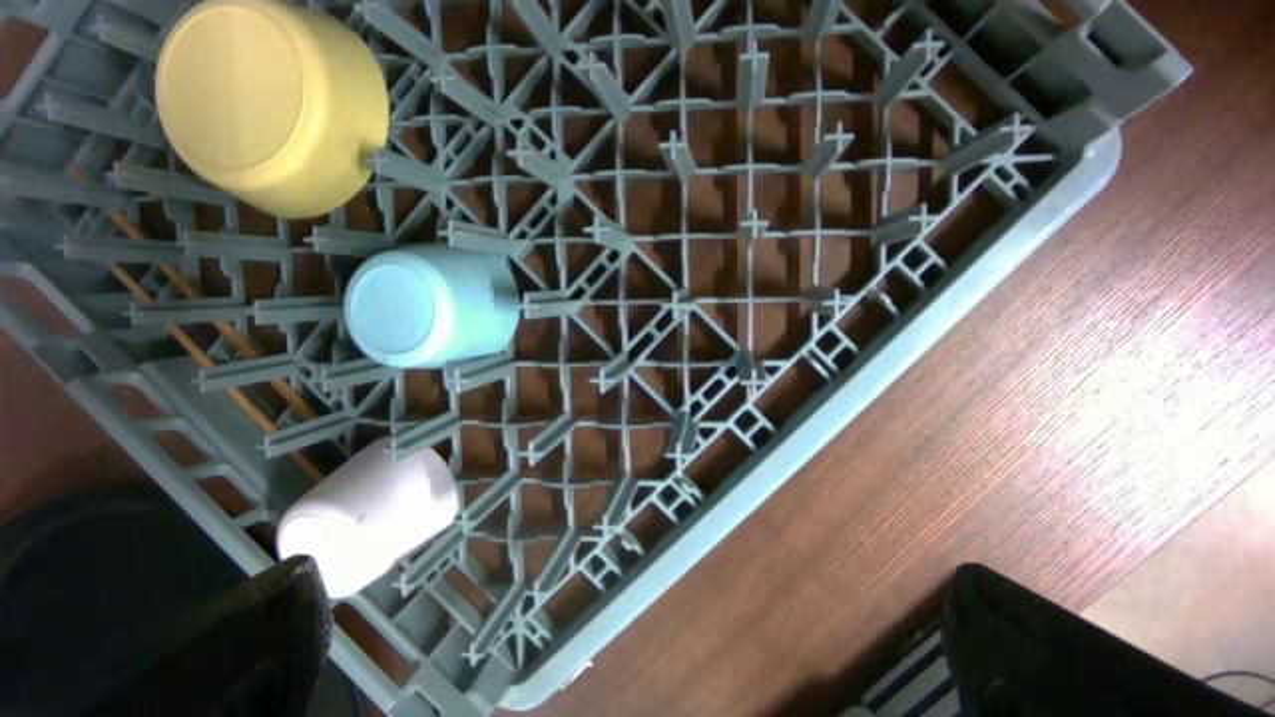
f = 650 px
Prompt: In the real world, how wide is the light-blue cup in millimetres? Roughly is fine.
Response: roughly 61 millimetres

Prompt: Let me know the depth of the light-blue cup. Give it in millimetres. Roughly is fine.
Response: Estimated at 310 millimetres.

Prompt: What's the physical length of the light-blue cup in millimetres? Roughly is fine.
Response: That's around 96 millimetres.

